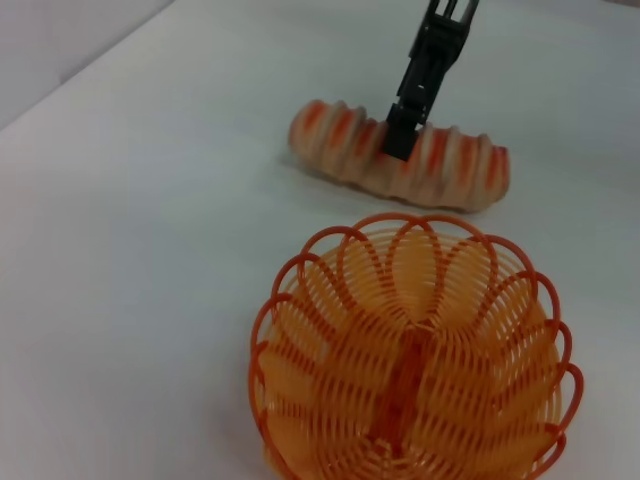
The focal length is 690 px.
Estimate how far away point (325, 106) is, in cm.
42.9
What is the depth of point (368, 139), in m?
0.408
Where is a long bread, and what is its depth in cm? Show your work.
Position in the image: (454, 169)
Edge pixels: (289, 133), (508, 183)
Size in pixels = sqrt((508 - 289)^2 + (183 - 133)^2) = 225 px
Actual size: about 13.4 cm
Depth = focal length * actual size / size in pixels = 690 * 13.4 / 225 = 41.1 cm
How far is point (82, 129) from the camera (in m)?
0.473
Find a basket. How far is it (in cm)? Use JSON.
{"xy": [317, 374], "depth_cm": 30.5}
